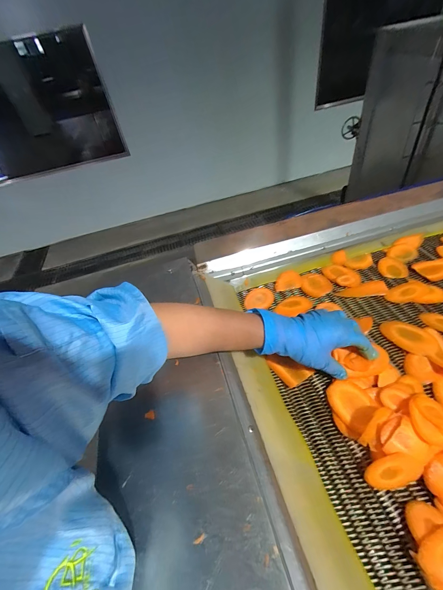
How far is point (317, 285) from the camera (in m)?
0.530
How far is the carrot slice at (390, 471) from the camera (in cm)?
31.1
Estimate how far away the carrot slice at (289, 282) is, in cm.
55.6
